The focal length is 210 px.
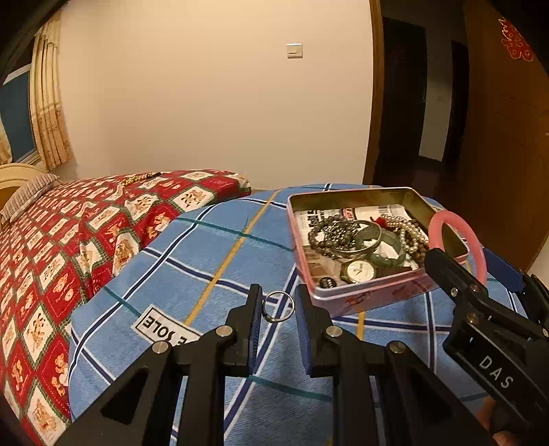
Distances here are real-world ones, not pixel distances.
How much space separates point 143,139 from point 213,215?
1603 mm

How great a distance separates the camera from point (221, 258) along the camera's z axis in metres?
0.242

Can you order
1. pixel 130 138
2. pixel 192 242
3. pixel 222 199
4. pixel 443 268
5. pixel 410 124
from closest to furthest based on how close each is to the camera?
1. pixel 443 268
2. pixel 192 242
3. pixel 222 199
4. pixel 130 138
5. pixel 410 124

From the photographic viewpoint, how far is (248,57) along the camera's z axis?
2.913 feet

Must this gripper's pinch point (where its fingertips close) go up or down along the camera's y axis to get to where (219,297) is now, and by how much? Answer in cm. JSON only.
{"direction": "down", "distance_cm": 2.8}

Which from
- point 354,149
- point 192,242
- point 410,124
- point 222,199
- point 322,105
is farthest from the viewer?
point 410,124

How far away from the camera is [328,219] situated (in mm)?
276

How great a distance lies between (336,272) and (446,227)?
0.161 m

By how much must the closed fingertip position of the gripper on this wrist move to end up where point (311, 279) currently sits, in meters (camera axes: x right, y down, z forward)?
(0.028, -0.001, 0.036)

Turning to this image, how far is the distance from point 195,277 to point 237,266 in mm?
50

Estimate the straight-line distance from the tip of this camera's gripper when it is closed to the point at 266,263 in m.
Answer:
0.108

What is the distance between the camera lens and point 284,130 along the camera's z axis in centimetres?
115.6

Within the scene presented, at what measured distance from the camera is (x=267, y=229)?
279 mm

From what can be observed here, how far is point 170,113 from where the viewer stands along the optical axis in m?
1.168

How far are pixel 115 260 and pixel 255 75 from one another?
1.213 m

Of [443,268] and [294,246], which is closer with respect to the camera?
[443,268]

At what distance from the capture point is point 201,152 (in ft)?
4.393

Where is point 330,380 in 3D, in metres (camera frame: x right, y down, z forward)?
(0.043, 0.115, 0.136)

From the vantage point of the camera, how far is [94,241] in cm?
27.4

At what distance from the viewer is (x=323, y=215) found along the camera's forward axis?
289 millimetres

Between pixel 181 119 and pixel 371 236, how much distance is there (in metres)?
1.469

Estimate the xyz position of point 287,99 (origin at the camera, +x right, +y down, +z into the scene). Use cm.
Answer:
(6.3, -78.8, 103.0)

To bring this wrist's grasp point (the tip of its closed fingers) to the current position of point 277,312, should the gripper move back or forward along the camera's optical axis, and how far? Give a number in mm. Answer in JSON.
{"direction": "forward", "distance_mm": 61}

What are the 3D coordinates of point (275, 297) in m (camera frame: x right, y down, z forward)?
(-0.001, 0.061, 0.204)

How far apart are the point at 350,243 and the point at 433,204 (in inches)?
9.12

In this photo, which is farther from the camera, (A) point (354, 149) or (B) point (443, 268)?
(A) point (354, 149)
